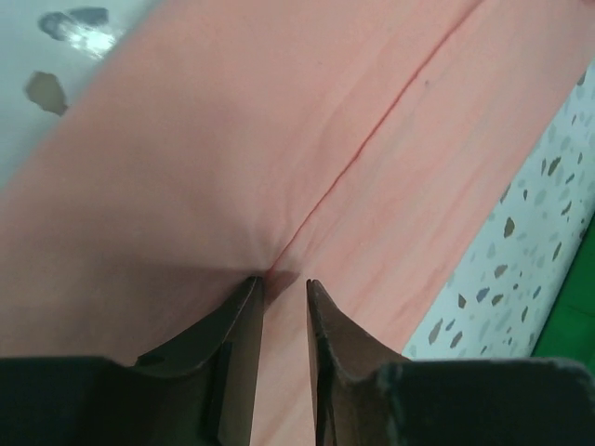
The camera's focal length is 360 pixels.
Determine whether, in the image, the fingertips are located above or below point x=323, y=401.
In the image, the fingertips are above point x=323, y=401.
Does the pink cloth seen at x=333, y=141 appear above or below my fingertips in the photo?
The pink cloth seen at x=333, y=141 appears above the fingertips in the photo.
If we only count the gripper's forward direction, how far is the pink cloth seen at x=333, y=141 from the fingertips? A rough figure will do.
Close to 2 inches.
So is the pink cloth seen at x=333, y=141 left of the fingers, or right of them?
Right!
